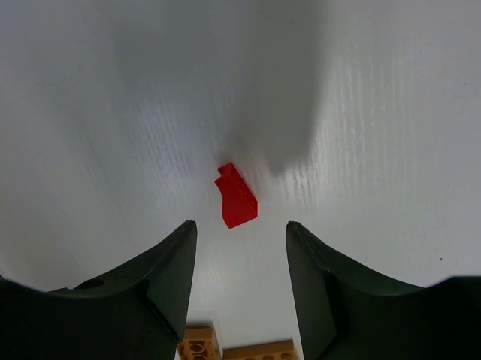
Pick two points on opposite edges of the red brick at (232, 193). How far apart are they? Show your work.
Actual size ~ 3.5 cm
Opposite edges: (221, 167), (245, 222)
Apparent size = sqrt((245 - 221)**2 + (222 - 167)**2) = 60 px
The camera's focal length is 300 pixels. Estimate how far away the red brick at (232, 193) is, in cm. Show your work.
Depth = focal length * actual size / apparent size = 300 * 3.5 / 60 = 17.5 cm
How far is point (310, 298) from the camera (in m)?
0.10
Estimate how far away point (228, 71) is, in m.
0.15
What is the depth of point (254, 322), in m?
0.24
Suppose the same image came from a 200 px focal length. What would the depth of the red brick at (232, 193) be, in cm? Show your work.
Depth = focal length * actual size / apparent size = 200 * 3.5 / 60 = 11.7 cm
